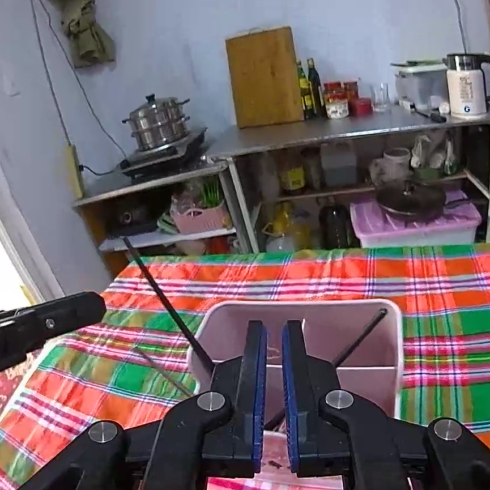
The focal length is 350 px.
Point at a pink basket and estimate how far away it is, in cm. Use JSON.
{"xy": [195, 220], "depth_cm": 135.8}
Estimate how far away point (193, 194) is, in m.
1.368
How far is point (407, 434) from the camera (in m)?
0.067
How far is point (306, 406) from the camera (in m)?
0.079
